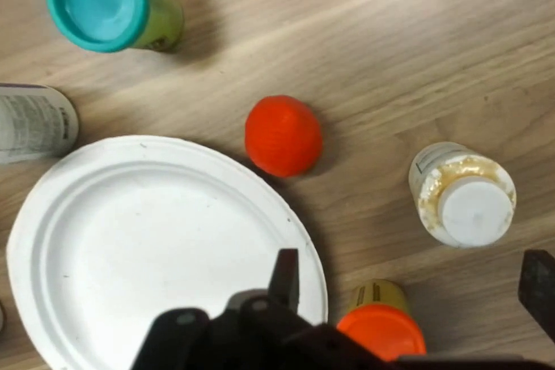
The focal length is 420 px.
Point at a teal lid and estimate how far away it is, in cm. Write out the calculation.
Location: (102, 24)
Edge pixels: (57, 26), (144, 26)
Size in the image = 144 - 57 = 87 px
Real size ≈ 4.3 cm
Depth = focal length · real size / size in the image = 420 · 4.3 / 87 = 20.8 cm
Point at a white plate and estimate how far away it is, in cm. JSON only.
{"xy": [153, 227], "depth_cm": 28.3}
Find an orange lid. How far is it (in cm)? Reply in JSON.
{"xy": [377, 324], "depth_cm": 21.8}
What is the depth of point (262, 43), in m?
0.247
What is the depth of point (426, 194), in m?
0.181
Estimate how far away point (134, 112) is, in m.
0.267
